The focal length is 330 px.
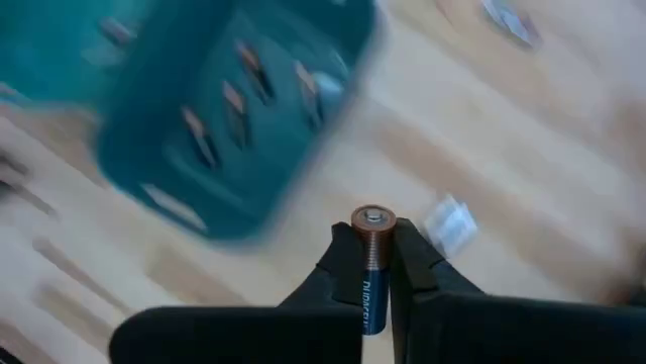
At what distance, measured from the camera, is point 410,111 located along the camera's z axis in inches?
11.79

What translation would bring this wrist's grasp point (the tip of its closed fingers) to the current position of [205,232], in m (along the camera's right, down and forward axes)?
(-0.099, 0.015, 0.130)

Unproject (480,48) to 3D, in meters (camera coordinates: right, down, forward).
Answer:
(0.139, -0.125, 0.296)

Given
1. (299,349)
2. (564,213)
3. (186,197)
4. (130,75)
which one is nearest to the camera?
(299,349)

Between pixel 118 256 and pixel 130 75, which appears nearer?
pixel 130 75

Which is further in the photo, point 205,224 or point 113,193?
point 113,193

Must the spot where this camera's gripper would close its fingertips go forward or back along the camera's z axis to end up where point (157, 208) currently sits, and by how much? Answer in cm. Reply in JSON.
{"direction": "forward", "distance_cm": 12.7}

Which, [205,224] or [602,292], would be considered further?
[602,292]

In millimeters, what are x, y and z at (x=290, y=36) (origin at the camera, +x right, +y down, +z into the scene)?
(-33, -135, 298)

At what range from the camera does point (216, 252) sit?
0.309 m

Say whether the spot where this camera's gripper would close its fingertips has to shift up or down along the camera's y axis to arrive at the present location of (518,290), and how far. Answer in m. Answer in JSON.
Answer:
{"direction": "down", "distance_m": 0.077}

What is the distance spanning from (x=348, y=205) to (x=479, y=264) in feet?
0.429

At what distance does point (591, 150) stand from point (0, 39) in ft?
1.783

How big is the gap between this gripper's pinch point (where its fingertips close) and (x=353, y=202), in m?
0.194

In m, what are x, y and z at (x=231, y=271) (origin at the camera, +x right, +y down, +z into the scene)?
(-0.090, 0.080, 0.309)

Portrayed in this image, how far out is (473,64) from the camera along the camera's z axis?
0.973 feet

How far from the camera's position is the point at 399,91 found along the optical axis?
0.300 m

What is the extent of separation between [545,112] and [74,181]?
44.5 cm

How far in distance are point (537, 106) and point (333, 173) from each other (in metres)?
0.194

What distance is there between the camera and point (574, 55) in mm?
293

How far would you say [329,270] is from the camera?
0.074 metres

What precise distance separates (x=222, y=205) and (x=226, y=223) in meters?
0.036

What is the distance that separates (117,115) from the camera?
0.782 feet

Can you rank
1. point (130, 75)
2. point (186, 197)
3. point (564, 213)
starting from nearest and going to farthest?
point (130, 75), point (186, 197), point (564, 213)

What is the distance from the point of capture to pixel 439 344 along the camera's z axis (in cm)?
4.4

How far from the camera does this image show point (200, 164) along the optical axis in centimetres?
30.3

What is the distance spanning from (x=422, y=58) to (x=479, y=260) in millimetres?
191
